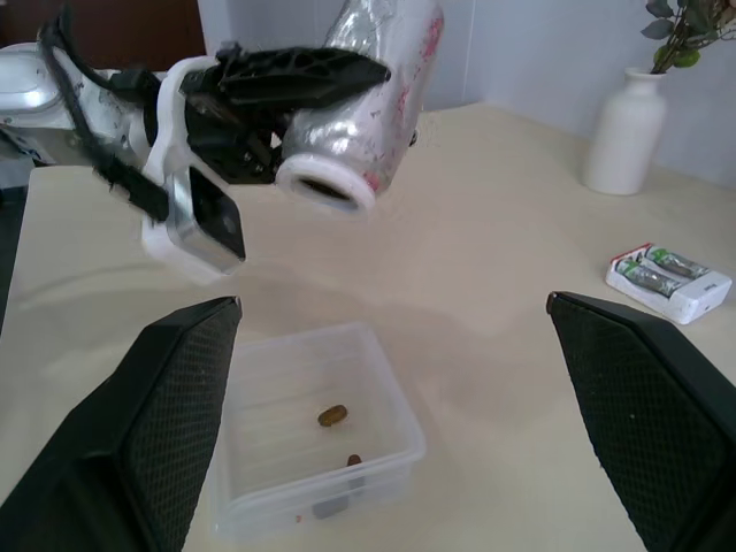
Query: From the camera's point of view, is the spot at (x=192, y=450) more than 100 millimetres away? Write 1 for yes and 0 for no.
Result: 0
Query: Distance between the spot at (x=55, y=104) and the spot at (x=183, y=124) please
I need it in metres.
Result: Straight line: 0.074 metres.
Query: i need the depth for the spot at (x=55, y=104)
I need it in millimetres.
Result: Somewhere near 230 millimetres.
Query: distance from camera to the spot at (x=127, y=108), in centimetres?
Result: It's about 22.9 centimetres away.
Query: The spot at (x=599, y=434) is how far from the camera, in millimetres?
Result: About 81 millimetres from the camera.
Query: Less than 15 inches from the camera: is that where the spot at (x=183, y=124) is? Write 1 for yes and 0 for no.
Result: 1
